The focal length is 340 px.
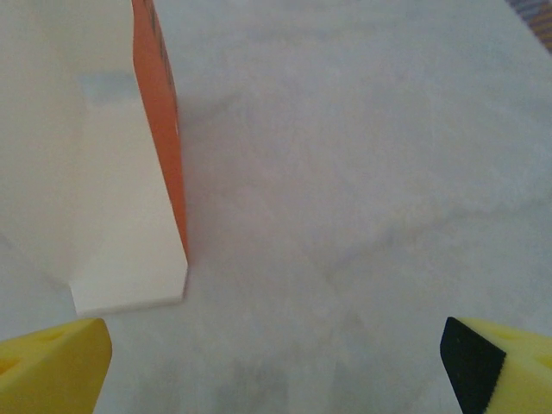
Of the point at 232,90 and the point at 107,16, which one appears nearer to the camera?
the point at 107,16

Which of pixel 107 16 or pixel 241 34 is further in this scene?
pixel 241 34

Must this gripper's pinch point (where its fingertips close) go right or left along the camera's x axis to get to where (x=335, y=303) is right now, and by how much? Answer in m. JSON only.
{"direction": "right", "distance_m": 0.027}

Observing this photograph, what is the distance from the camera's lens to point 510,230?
17.8 cm

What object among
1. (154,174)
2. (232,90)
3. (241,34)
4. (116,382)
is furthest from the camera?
(241,34)

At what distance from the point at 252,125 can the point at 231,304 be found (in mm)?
106

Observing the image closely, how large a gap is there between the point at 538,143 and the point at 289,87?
161 mm

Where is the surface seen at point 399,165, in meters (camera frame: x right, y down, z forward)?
(0.074, -0.025, 0.195)

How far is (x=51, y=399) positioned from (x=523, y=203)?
224 millimetres

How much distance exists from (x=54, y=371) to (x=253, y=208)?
0.116 meters

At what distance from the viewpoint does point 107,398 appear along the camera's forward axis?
0.429 feet

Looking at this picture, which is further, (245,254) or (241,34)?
(241,34)

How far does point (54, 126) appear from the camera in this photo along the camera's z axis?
15.8cm

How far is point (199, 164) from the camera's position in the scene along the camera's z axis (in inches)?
7.36

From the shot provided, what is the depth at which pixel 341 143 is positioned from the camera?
0.200 meters

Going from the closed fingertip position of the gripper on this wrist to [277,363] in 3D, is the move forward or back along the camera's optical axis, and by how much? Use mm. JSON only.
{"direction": "forward", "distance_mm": 48}

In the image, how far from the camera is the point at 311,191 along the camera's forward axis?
7.19 inches

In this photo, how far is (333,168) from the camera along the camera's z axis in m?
0.191

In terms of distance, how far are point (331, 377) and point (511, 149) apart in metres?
0.176

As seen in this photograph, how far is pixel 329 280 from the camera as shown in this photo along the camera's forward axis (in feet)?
0.522

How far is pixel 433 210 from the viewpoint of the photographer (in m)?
0.181

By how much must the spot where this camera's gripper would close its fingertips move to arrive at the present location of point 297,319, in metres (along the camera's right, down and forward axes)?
(0.010, 0.014, 0.057)

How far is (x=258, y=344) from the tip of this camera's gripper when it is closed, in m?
0.056

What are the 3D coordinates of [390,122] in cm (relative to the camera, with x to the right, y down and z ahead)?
(7.4, -5.4, 21.1)

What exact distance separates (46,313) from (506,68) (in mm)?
322

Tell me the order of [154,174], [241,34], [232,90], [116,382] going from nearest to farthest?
[116,382] < [154,174] < [232,90] < [241,34]

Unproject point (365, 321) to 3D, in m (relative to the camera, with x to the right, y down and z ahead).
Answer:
(0.042, 0.051, 0.151)
